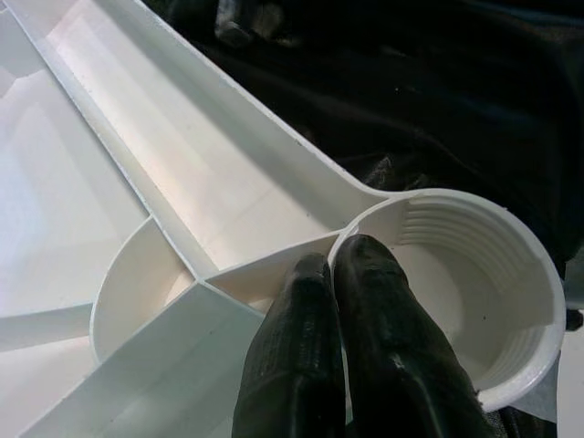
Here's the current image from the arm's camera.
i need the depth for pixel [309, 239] Approx. 3.9 in.
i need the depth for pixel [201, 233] Approx. 5.6 in.
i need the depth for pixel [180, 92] Approx. 6.9 in.
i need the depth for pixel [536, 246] Approx. 3.4 in.
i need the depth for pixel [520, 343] Approx. 3.4 in.
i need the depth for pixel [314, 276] Approx. 3.1 in.
